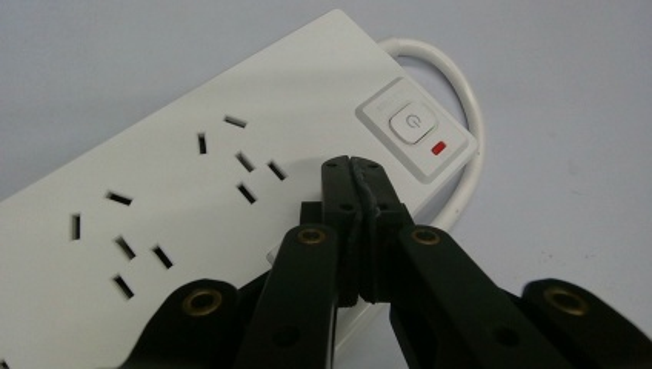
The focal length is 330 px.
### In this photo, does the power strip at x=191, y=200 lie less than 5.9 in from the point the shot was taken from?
Yes

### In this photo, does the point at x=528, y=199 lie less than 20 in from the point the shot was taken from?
Yes

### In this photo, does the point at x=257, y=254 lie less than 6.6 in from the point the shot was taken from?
Yes

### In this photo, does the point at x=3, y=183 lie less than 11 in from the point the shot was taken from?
Yes

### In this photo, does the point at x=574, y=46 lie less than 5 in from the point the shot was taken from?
No

